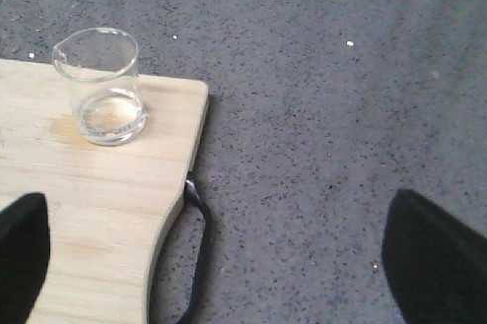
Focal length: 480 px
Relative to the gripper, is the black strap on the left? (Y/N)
Y
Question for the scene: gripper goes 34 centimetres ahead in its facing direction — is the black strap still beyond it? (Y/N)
N
